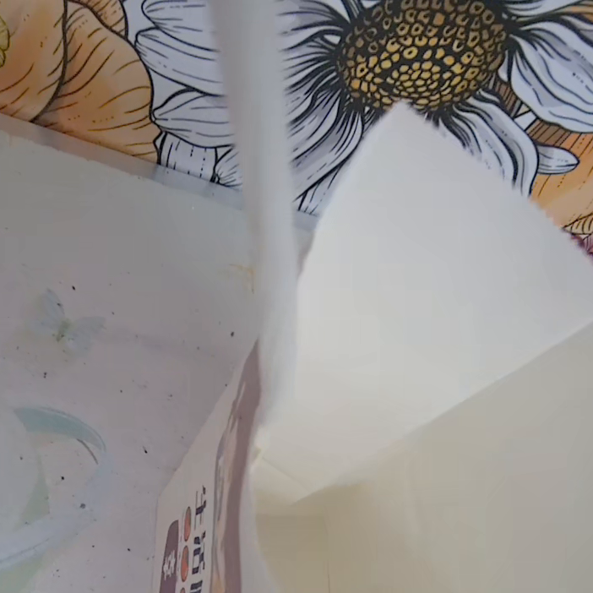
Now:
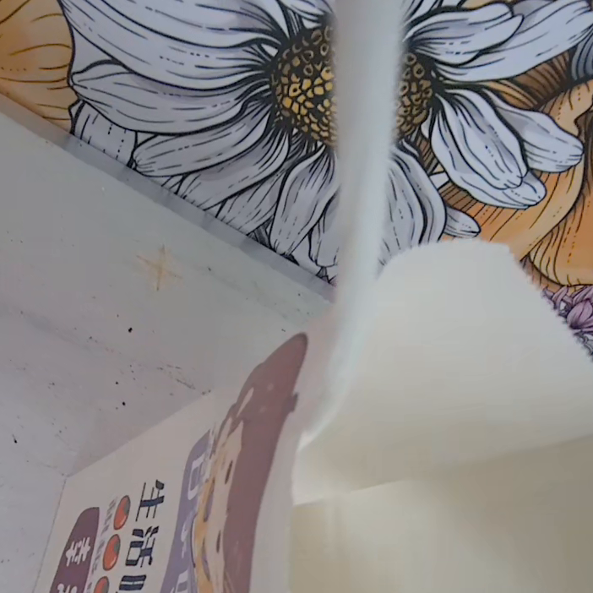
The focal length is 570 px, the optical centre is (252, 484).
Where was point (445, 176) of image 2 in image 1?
[531, 115]
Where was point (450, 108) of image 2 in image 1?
[528, 45]
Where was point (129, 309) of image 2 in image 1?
[229, 315]
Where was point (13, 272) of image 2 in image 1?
[126, 302]
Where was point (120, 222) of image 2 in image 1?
[211, 236]
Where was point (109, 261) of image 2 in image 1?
[206, 275]
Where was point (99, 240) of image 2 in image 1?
[195, 257]
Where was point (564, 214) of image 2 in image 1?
out of view
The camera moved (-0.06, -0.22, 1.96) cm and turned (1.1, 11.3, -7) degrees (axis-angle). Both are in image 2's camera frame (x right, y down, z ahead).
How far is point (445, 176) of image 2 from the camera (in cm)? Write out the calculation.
Match in image 1: (531, 115)
Lens distortion: small, but non-square pixels can throw off triangulation
Depth: about 43.7 cm
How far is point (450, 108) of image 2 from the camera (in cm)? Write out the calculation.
Match in image 1: (528, 45)
Lens distortion: small, but non-square pixels can throw off triangulation
Depth: about 38.4 cm
